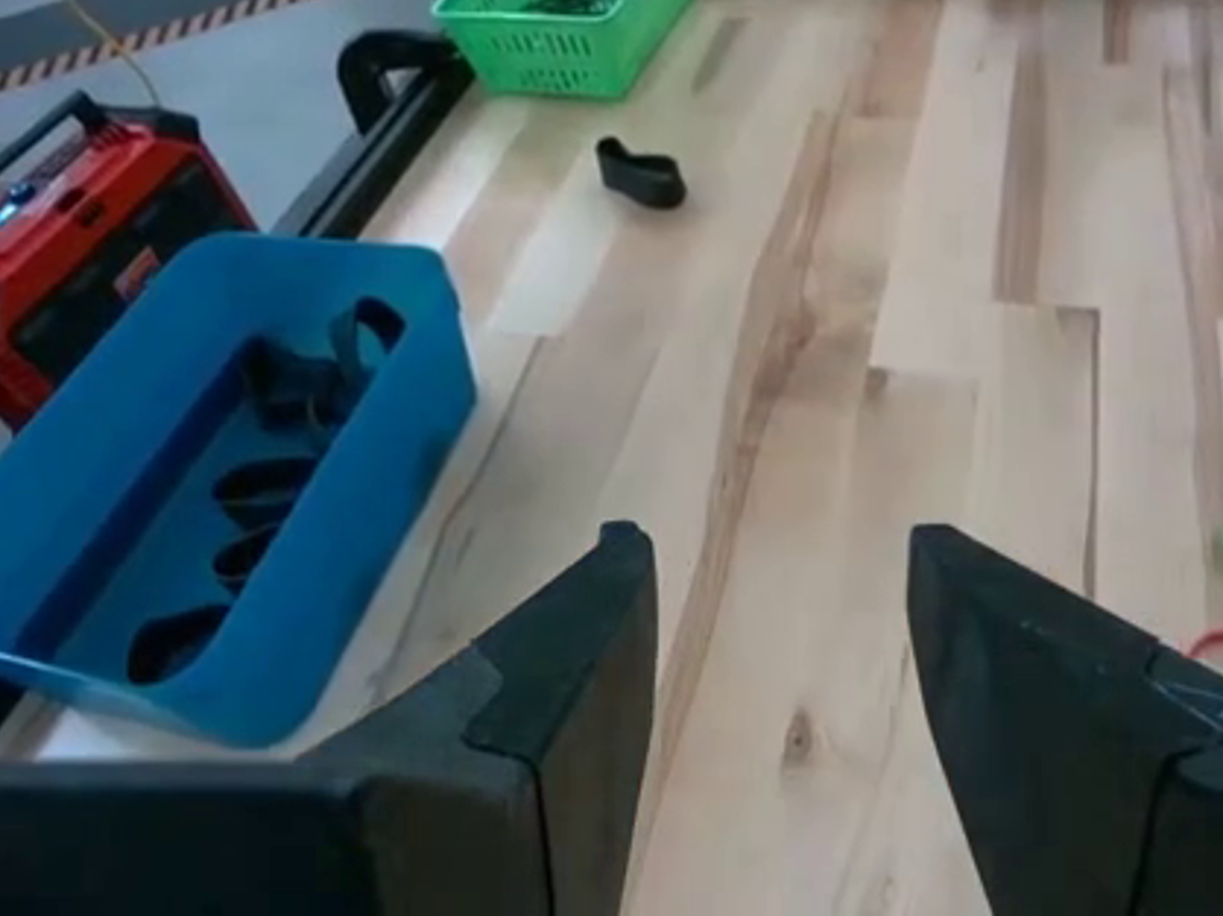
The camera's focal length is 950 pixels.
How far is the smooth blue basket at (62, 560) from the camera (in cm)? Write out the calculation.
Real size ≈ 13.8 cm
Edge pixels: (64, 387), (388, 563)
Size in pixels = sqrt((388 - 64)^2 + (563 - 387)^2) = 369 px
Distance = focal length * real size / size in pixels = 950 * 13.8 / 369 = 35.5 cm
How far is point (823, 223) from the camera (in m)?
0.44
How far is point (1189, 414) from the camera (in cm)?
34.4
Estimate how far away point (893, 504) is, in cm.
33.7
